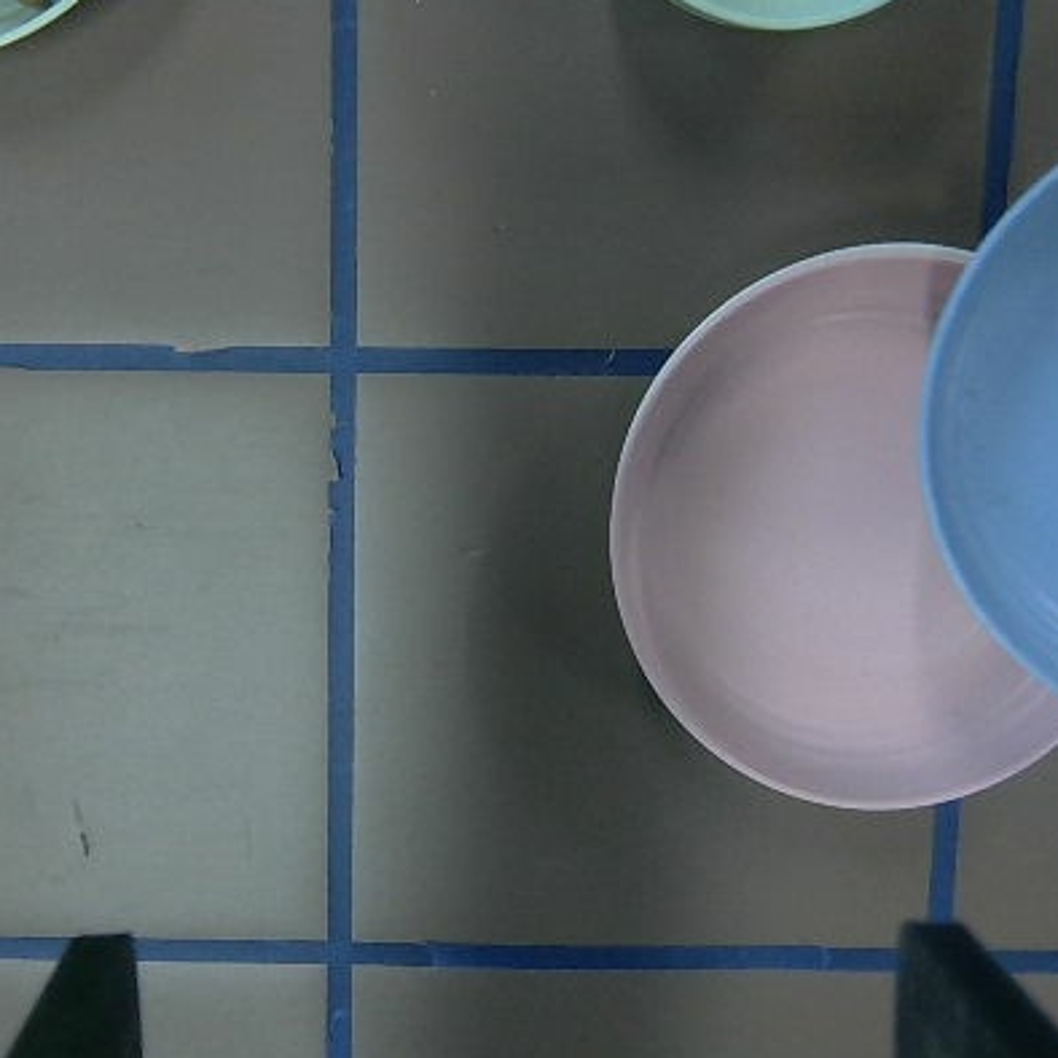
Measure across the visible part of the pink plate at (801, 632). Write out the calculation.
Physical size ≈ 20.2 cm
Edges: (757, 285), (886, 806)
Apparent size = sqrt((886 - 757)^2 + (806 - 285)^2) = 537 px
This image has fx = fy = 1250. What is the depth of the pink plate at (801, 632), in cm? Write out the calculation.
Distance = focal length * physical size / apparent size = 1250 * 20.2 / 537 = 47.0 cm
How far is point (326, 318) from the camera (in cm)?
47.3
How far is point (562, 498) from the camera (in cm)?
48.1
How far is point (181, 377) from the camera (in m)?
0.477
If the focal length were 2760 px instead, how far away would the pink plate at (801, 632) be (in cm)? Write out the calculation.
Distance = focal length * physical size / apparent size = 2760 * 20.2 / 537 = 103.8 cm
